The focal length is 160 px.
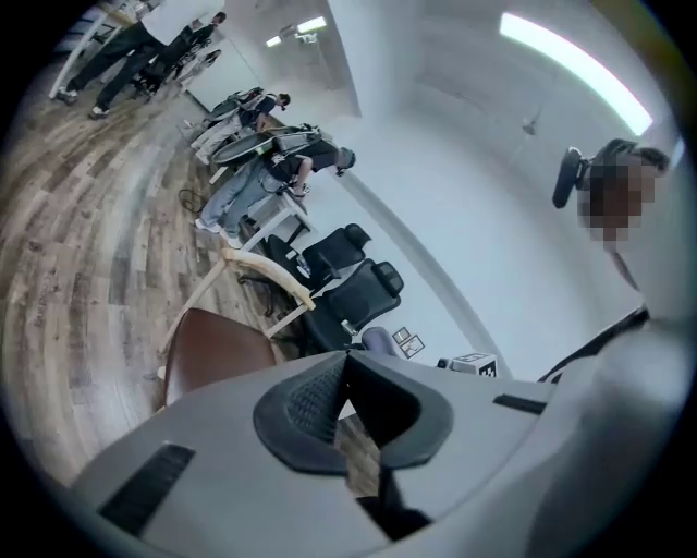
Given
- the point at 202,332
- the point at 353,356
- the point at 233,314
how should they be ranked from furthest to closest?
1. the point at 233,314
2. the point at 202,332
3. the point at 353,356

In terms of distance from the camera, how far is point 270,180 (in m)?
1.139

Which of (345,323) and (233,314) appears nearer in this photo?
(233,314)

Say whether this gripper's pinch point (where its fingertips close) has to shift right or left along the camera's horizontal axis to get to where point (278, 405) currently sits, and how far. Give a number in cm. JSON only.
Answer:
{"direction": "left", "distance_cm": 3.5}

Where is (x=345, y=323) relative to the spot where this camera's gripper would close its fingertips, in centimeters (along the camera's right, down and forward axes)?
(-1.7, 37.2, 133.0)

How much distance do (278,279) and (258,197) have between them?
1.089 metres

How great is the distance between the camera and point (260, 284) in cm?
154.2

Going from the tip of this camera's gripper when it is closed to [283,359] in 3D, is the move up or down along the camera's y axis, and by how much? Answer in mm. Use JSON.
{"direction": "down", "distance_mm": 611}

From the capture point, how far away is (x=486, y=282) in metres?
1.265

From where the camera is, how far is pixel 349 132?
1847 mm

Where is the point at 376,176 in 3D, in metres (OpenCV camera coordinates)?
(0.332, -1.121, 1.670)

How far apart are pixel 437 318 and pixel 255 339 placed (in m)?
1.534

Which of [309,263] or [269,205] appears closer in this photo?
[309,263]

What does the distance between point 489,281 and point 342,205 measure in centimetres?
176.0

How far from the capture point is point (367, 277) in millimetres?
1494

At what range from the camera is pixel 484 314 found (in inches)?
48.78

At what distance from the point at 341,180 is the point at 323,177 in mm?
261

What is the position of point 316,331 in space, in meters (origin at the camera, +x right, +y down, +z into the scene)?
(-0.198, 0.367, 1.034)

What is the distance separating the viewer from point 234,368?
0.425 meters

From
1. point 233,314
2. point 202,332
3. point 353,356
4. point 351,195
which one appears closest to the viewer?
point 353,356

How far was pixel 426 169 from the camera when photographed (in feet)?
5.004

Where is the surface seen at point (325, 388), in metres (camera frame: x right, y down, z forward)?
(-0.012, 0.064, 0.082)

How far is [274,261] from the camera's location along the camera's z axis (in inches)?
47.58

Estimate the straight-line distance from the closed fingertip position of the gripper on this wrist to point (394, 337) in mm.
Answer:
1548

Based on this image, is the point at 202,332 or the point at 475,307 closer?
the point at 202,332

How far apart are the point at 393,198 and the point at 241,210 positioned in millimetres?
1474

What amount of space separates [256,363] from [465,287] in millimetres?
1639
